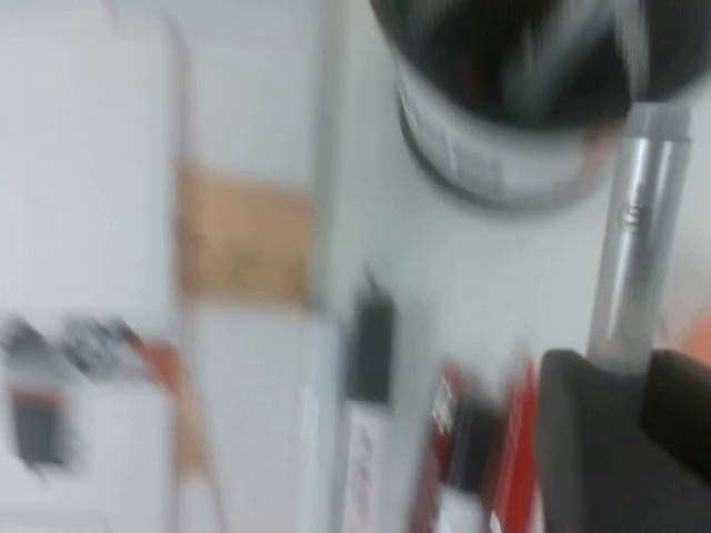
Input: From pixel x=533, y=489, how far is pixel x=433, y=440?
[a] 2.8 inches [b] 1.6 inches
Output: [b] 1.6 inches
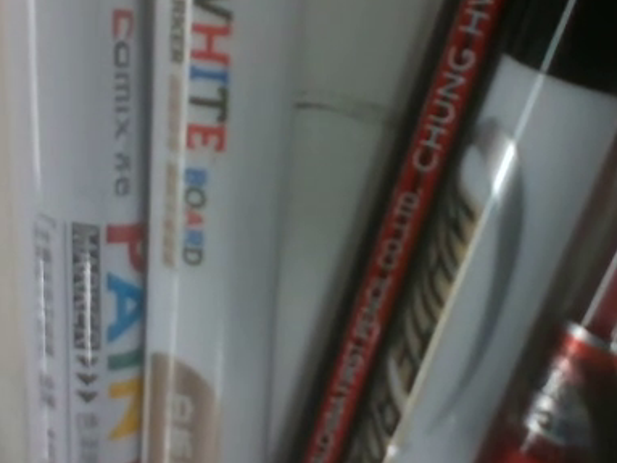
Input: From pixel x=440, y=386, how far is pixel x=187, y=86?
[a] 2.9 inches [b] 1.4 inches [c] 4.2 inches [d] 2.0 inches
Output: [d] 2.0 inches
